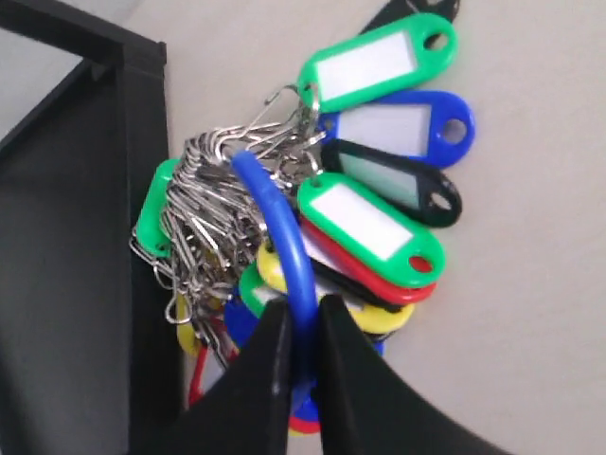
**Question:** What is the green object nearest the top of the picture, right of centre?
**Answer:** A plastic key tag

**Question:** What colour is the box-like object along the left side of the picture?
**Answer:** It is black.

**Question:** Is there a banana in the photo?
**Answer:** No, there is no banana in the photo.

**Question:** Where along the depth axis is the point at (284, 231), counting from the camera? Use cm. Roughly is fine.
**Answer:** 11 cm

